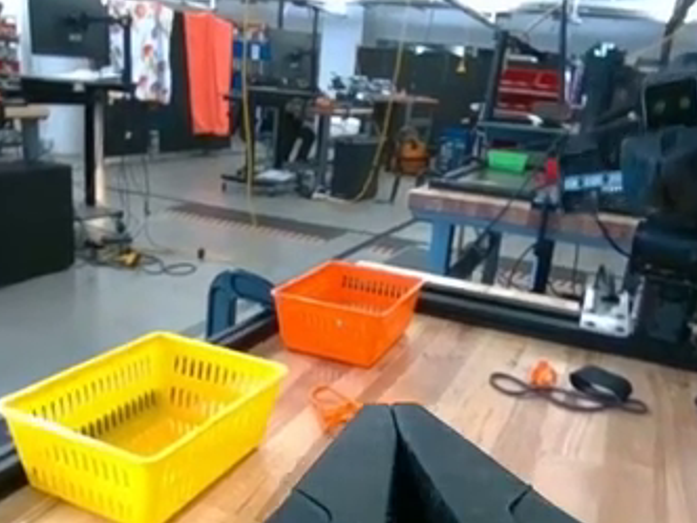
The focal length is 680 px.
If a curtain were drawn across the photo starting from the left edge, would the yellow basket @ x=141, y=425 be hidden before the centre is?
Yes.
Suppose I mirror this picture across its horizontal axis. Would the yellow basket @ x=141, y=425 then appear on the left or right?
Left.
